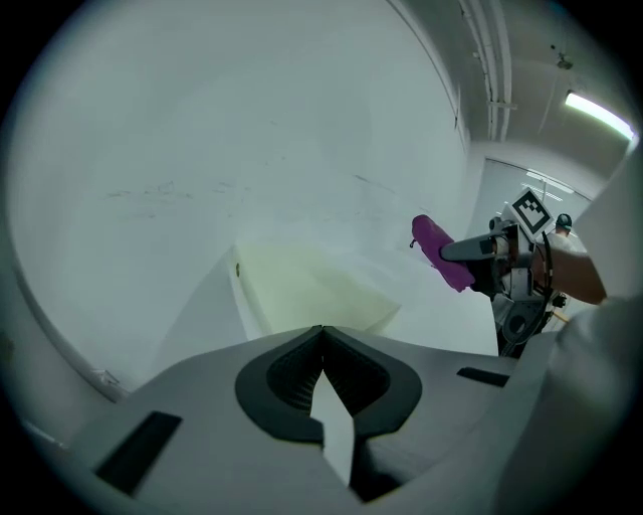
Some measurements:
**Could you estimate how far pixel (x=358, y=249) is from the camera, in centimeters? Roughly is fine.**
67 centimeters

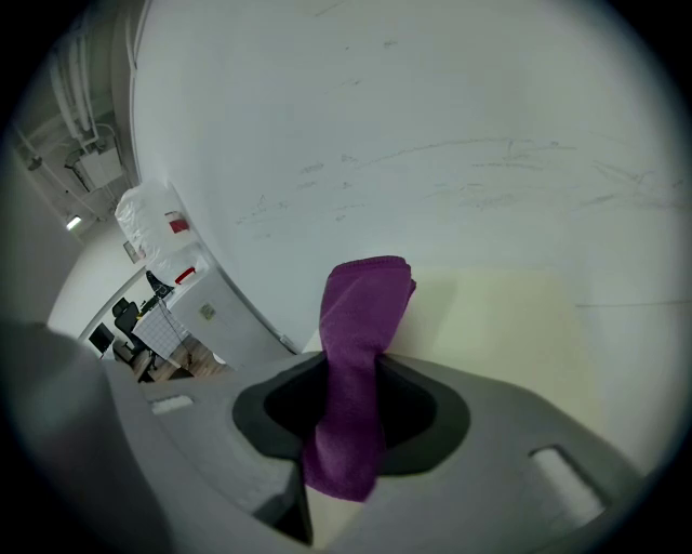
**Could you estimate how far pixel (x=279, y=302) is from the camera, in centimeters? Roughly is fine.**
51 centimeters

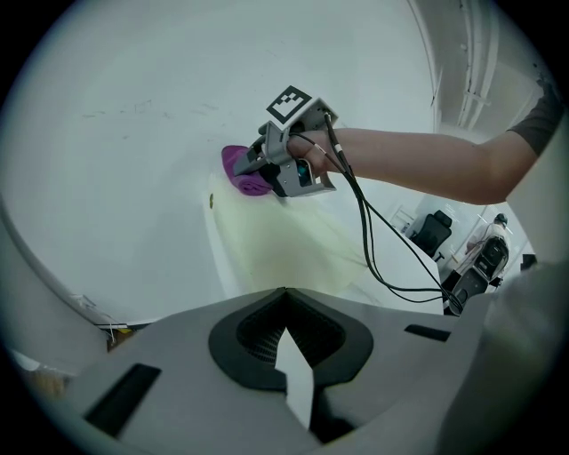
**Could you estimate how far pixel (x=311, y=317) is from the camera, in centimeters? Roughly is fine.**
7 centimeters

